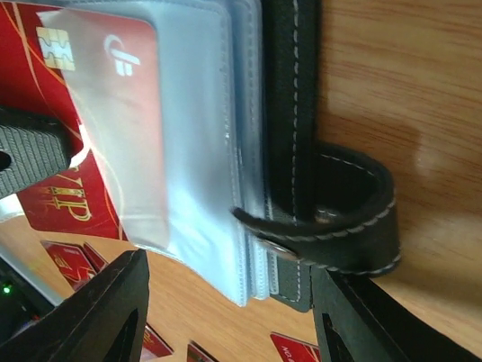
how far forward must the claw go to be level with the red VIP credit card at [17, 58]
Use centimeters. Number only. Answer: 2.2
Would you say the red VIP credit card at [17, 58] is left or right of the gripper? Answer: left
